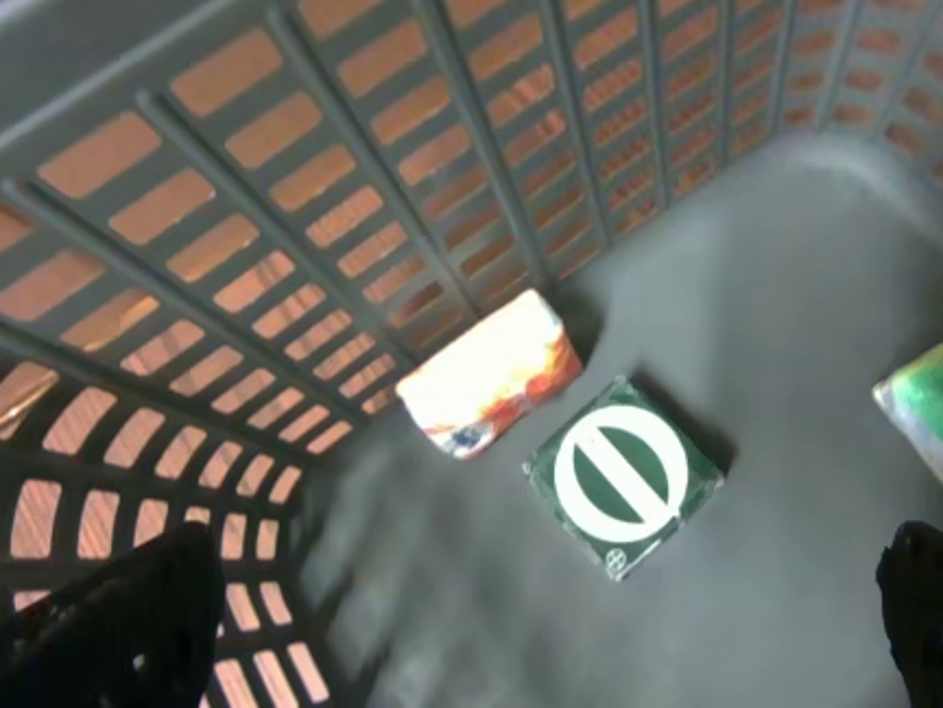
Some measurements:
| the grey basket at [280, 136] to the green box at [623, 479] straight line (cm) | 19 |
| the green box breadth (cm) | 6 |
| camera range to the grey basket (cm) | 20 |
